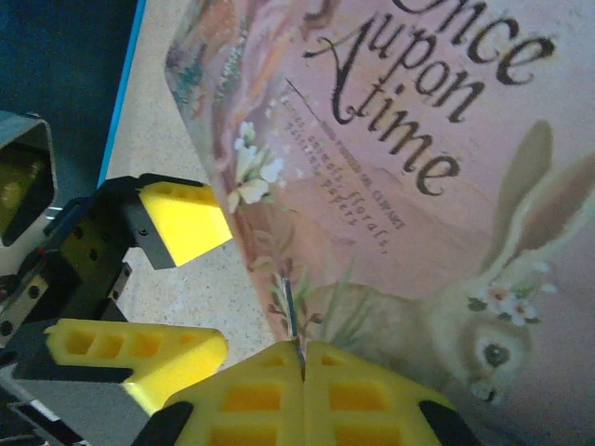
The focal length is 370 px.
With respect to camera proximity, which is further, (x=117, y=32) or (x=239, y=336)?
(x=117, y=32)

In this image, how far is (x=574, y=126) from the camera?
6.7cm

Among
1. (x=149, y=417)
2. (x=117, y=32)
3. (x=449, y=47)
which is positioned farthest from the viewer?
(x=117, y=32)

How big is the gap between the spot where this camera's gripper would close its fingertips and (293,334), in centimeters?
2.1

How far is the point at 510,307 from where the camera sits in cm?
7.1

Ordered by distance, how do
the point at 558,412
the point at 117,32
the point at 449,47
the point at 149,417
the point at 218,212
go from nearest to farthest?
the point at 558,412 < the point at 449,47 < the point at 149,417 < the point at 218,212 < the point at 117,32

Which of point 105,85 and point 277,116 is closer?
point 277,116

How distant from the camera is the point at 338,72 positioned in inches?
4.41

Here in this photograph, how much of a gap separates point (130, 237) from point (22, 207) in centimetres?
7.9

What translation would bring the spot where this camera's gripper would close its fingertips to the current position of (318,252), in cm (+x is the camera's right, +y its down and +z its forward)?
(0.4, -2.7, 1.7)

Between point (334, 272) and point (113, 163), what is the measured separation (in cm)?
55.7

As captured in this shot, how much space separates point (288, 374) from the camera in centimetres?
7.4

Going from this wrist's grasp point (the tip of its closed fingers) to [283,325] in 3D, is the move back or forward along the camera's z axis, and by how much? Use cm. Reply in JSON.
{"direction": "forward", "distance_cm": 2.4}

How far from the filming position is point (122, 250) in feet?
0.73

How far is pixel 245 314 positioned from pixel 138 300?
21.6 cm

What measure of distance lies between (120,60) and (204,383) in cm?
69.0

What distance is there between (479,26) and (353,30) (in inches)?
1.54

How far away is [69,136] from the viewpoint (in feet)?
1.99

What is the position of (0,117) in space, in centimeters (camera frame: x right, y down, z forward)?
(-11.7, -4.3, 14.1)

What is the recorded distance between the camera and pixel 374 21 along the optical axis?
104mm

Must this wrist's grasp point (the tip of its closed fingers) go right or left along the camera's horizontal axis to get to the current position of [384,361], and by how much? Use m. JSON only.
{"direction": "right", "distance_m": 0.020}

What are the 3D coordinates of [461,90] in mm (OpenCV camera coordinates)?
(37, -31, 83)

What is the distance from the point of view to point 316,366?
0.251 feet

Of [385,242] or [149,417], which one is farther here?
[149,417]

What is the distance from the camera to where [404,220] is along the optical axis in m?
0.09

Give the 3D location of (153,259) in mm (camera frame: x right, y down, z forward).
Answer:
(-95, 22, 238)

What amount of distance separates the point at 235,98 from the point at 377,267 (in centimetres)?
10.0
